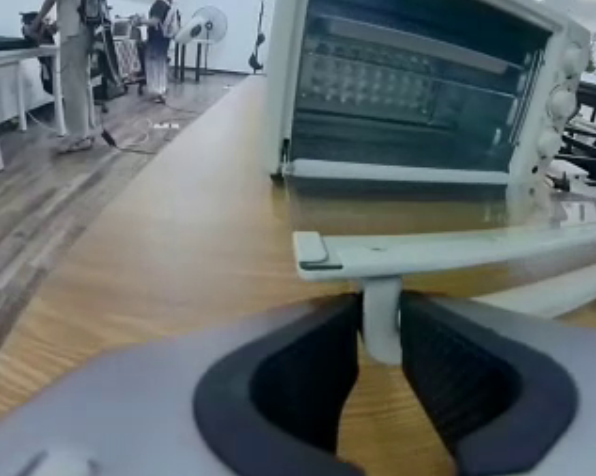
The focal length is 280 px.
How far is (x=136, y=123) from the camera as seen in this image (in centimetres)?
267.9

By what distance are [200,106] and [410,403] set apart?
152.95 inches

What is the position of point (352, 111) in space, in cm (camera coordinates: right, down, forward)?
(5.9, -14.6, 30.4)

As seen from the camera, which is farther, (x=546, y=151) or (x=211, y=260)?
(x=546, y=151)

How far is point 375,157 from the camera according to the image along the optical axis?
1.066 ft

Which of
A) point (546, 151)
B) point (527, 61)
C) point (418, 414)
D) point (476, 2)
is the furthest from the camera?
point (546, 151)

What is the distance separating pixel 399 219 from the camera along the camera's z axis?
0.28 meters

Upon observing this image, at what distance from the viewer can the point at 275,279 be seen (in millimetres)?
215

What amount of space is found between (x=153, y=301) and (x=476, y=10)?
15.80 inches

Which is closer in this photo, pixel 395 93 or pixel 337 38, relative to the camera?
pixel 337 38

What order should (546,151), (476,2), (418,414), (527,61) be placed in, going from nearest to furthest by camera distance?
(418,414) < (476,2) < (527,61) < (546,151)

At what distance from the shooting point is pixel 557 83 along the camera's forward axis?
0.746 feet

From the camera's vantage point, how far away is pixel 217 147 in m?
0.40

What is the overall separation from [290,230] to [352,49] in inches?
7.82

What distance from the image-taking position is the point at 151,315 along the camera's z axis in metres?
0.18

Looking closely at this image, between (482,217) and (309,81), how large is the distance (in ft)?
0.81

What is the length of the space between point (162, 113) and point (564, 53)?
3.56 metres

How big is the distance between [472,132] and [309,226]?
0.891ft

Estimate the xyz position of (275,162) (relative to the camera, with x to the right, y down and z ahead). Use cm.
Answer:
(-2.5, -7.7, 29.4)

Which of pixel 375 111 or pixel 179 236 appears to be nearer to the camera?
pixel 179 236

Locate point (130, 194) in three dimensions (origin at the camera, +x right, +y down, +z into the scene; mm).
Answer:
(-173, -36, 287)

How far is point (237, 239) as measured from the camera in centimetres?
24.9

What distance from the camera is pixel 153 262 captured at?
0.719ft
